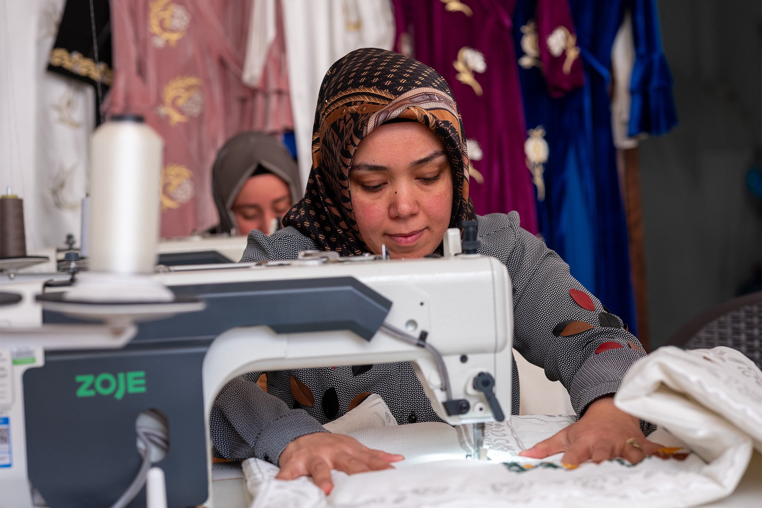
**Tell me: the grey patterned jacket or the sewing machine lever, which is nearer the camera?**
the sewing machine lever

